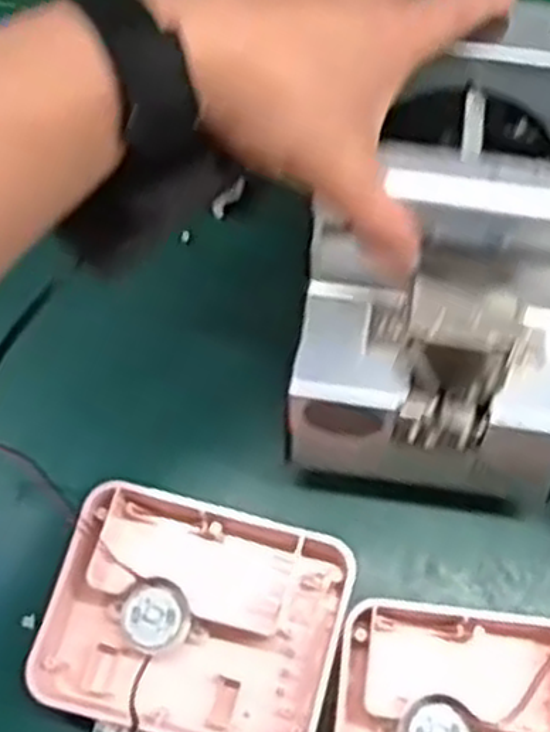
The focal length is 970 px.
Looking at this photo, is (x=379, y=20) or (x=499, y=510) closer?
(x=379, y=20)

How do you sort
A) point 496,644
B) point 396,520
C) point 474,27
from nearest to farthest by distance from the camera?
point 474,27
point 496,644
point 396,520

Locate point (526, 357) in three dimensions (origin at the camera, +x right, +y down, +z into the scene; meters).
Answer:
(0.106, -0.003, 0.402)

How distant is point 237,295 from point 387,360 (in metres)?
0.15

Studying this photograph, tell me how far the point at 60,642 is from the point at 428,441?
0.648 ft

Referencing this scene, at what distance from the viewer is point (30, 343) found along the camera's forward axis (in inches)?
19.22

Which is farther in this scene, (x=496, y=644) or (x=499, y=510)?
(x=499, y=510)

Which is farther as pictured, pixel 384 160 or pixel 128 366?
pixel 128 366

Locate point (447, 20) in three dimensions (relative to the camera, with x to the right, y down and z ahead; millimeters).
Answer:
(67, -136, 372)

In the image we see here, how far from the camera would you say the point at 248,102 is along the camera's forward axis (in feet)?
1.06

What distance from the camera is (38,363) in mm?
492

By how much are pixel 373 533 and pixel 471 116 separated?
0.715ft

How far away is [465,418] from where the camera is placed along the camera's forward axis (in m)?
0.40

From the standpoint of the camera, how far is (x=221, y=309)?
534 millimetres

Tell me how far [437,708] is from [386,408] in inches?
5.32

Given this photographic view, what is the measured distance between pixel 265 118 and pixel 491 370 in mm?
141

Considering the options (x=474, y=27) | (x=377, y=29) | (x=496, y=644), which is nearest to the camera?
(x=377, y=29)

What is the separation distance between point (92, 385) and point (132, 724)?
16.8 centimetres

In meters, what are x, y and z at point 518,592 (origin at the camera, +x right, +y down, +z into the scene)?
(0.120, 0.112, 0.476)

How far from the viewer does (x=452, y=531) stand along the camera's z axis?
0.51 meters

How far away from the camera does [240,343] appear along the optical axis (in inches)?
21.29

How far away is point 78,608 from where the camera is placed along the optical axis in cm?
47.4

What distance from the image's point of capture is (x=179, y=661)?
18.22 inches
